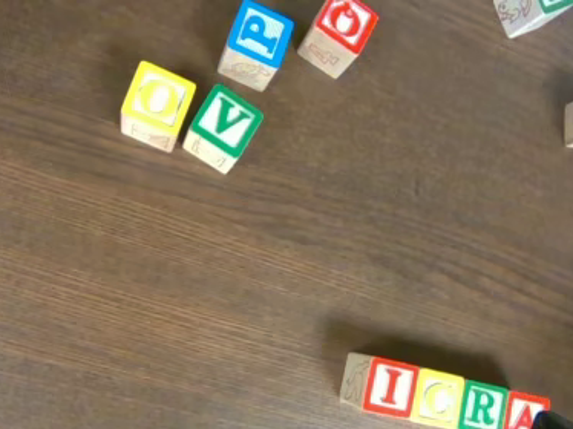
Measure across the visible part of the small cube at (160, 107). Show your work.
Physical size ~ 3.1 cm
Opposite edges: (126, 95), (185, 117)
Apparent size = sqrt((185 - 126)**2 + (117 - 95)**2) = 63 px
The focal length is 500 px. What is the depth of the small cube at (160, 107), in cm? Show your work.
Depth = focal length * physical size / apparent size = 500 * 3.1 / 63 = 24.6 cm
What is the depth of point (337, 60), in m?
0.290
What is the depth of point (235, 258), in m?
0.286
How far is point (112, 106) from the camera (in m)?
0.274
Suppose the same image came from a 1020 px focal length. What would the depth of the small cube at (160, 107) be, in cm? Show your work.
Depth = focal length * physical size / apparent size = 1020 * 3.1 / 63 = 50.2 cm
